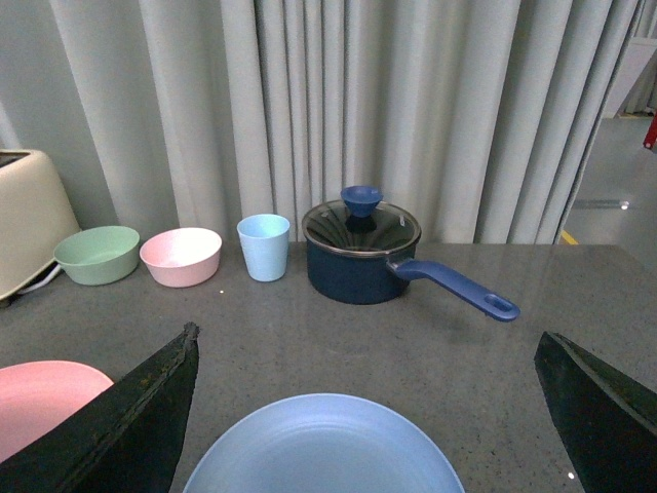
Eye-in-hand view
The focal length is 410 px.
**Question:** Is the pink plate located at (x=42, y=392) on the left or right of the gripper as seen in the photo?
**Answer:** left

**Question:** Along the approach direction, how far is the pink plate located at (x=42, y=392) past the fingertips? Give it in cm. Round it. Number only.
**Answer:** 20

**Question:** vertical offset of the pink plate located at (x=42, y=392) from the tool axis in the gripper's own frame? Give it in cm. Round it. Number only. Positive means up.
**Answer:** -26

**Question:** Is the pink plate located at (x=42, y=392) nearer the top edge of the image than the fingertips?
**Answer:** no

